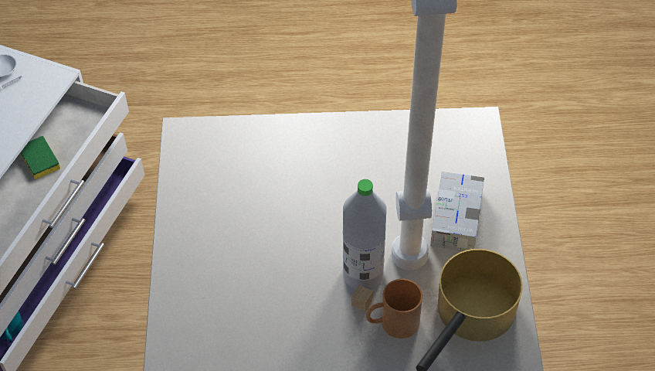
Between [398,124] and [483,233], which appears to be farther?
[398,124]

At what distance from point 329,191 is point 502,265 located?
0.45 m

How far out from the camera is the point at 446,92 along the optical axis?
3.75 m

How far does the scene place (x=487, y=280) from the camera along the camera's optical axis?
2.41 metres

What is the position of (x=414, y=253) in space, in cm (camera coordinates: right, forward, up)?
(18.7, 240.6, -14.5)

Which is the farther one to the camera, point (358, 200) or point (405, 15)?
point (405, 15)

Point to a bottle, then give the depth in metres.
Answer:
(364,237), 2.245 metres

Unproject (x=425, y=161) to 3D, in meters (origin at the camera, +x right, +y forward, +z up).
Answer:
(0.188, 2.154, 0.045)

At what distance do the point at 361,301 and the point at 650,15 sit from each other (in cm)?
212.4

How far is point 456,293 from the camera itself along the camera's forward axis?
2388mm

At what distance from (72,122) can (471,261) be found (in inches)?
52.43

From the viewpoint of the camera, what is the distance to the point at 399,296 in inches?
92.21

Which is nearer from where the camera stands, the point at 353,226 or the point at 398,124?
the point at 353,226

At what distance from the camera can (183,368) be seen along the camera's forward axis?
7.510ft

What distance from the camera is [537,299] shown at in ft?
10.65

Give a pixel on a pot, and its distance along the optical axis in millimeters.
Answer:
[475,299], 2377 millimeters

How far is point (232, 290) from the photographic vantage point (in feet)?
7.89

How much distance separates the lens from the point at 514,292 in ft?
7.72

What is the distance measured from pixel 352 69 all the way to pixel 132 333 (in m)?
1.22
